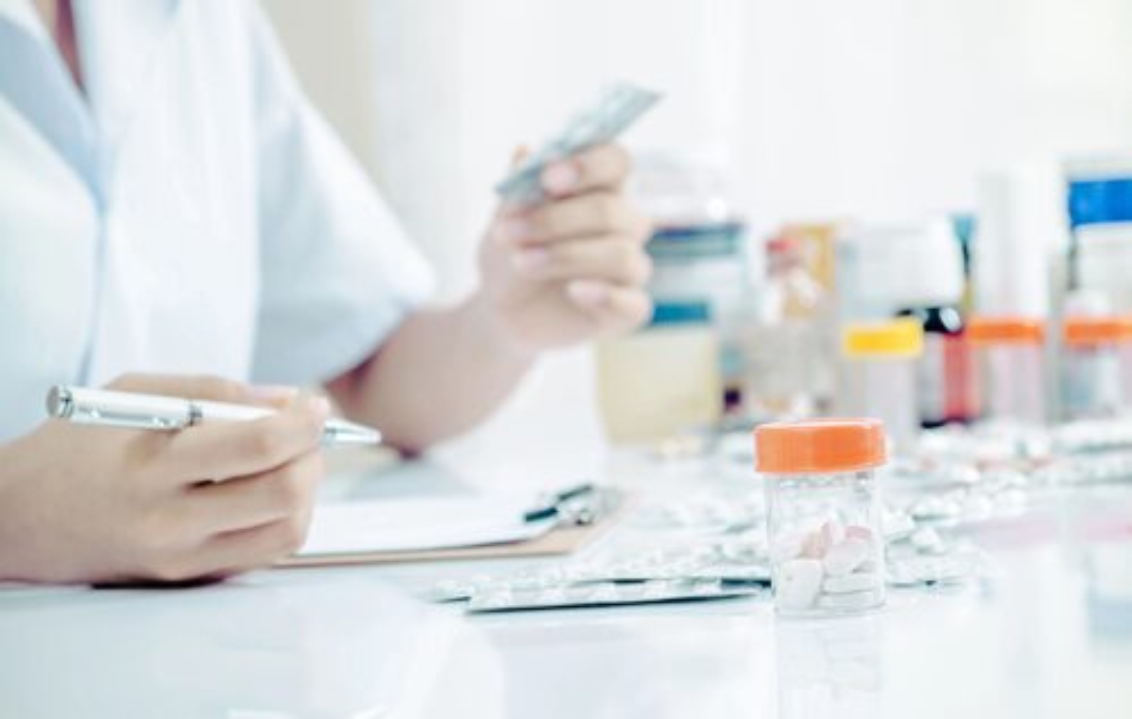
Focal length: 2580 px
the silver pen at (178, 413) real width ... 12 mm
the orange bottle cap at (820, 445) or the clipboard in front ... The orange bottle cap
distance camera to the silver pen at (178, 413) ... 1052 mm
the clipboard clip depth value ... 1255 mm
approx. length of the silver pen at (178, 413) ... 130 mm
